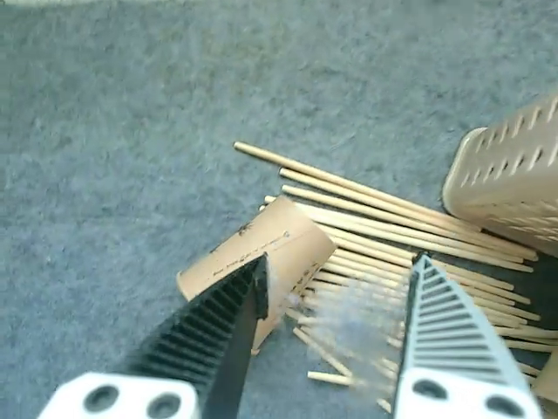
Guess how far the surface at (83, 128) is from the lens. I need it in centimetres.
about 30.7cm

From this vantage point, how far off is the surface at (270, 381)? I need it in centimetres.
about 29.0cm

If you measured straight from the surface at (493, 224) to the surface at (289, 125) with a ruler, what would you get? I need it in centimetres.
about 15.8cm

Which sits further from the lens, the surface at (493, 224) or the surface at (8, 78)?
the surface at (8, 78)

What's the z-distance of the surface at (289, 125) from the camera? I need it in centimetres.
about 30.0cm

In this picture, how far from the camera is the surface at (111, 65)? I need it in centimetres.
about 31.0cm

